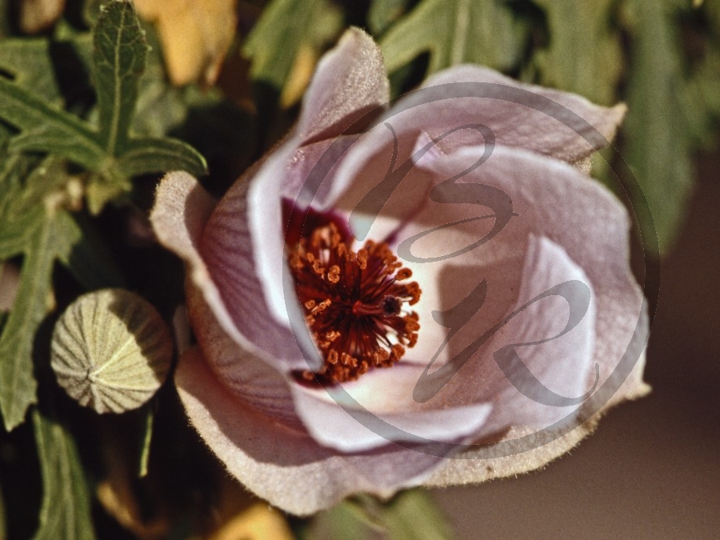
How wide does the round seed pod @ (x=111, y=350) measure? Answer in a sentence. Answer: I'd estimate 1.3 cm.
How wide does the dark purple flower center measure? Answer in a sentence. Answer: I'd estimate 1.6 cm.
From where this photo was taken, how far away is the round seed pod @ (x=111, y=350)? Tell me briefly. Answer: Looks like 15.0 cm.
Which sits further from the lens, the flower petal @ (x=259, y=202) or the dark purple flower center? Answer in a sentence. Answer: The dark purple flower center is further.
